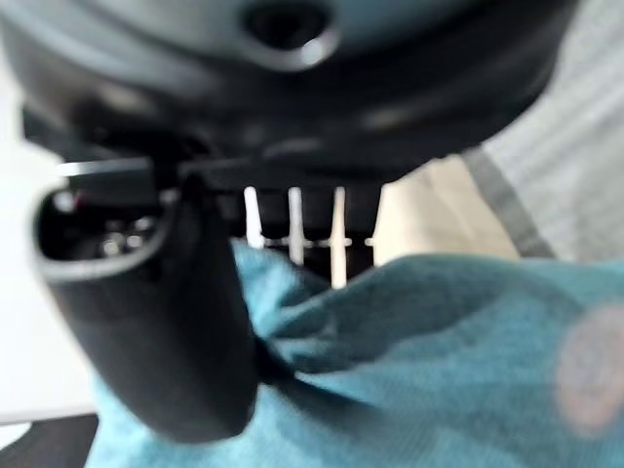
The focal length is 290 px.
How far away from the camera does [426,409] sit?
0.11 metres

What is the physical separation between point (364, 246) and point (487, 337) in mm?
63

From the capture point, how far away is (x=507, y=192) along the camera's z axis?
700 millimetres

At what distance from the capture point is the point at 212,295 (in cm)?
7.8

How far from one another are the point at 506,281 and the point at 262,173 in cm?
11.4

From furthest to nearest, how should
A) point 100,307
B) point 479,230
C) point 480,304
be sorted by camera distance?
point 479,230
point 480,304
point 100,307

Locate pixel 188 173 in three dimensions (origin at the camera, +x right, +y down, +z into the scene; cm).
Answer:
(-2.7, -1.6, 6.5)

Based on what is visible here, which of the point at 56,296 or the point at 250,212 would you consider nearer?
the point at 56,296

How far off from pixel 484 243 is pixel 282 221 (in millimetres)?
502

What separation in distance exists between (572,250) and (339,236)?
0.70 metres

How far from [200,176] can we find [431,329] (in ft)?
0.34

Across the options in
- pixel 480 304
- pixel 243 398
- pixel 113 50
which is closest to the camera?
pixel 113 50

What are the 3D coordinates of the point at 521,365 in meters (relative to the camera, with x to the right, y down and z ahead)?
(0.079, 0.046, 0.112)

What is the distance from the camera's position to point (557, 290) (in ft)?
0.40

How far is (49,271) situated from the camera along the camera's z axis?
62 mm

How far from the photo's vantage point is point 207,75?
0.05m

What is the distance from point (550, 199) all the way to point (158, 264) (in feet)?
2.67

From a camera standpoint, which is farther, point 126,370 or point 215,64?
point 126,370

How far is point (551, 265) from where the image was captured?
0.453 ft

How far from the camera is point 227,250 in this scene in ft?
0.27

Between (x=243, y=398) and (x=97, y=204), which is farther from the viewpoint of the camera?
(x=243, y=398)

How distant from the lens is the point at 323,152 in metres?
0.06

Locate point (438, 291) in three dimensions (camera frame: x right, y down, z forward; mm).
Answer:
(54, 20, 125)
